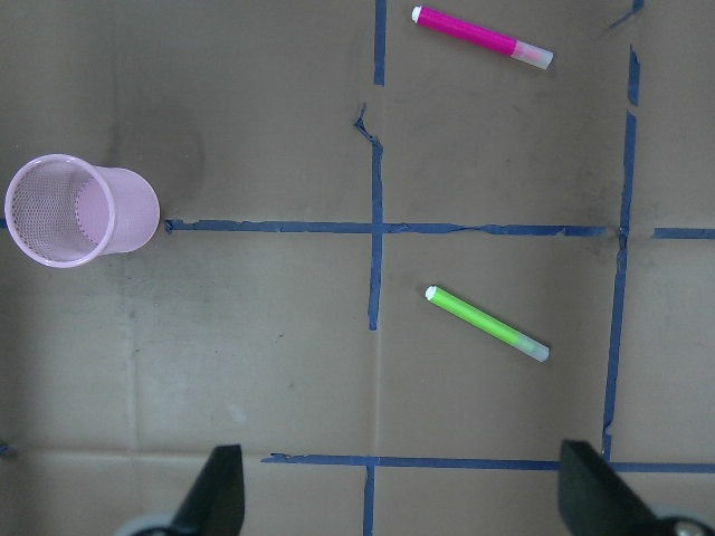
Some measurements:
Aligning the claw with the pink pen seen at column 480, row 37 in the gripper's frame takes 9.7 centimeters to the right and 23.9 centimeters up.
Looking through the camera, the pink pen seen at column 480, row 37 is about 47.0 centimeters away.
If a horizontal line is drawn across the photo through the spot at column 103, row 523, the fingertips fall above it.
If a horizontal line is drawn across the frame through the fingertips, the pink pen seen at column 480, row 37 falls above it.
